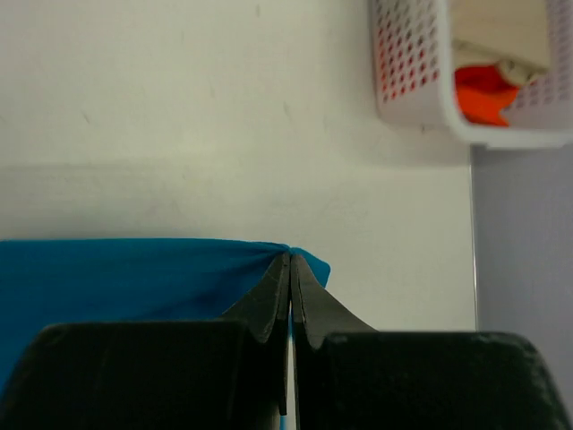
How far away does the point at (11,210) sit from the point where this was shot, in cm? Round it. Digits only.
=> 21
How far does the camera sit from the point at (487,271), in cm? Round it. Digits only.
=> 50
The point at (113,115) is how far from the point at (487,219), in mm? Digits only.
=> 472
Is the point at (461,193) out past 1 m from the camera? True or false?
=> False.
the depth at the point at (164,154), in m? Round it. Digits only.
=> 0.25
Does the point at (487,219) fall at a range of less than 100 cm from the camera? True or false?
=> True.
